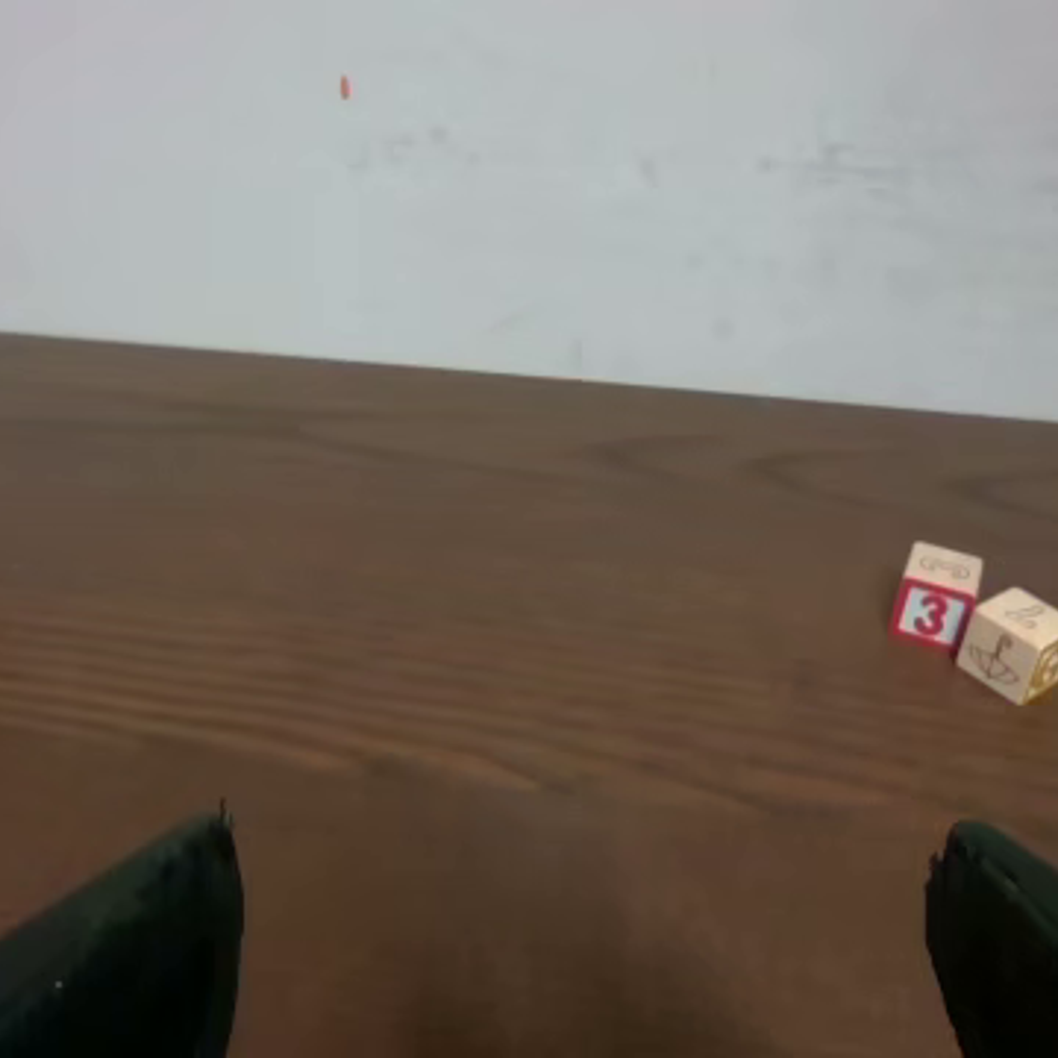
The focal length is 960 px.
From the lens, the number-four block located at column 938, row 592 is about 38.5 cm away.
A grasp on the number-four block located at column 938, row 592 requires a jaw opening of about 2.8 cm.
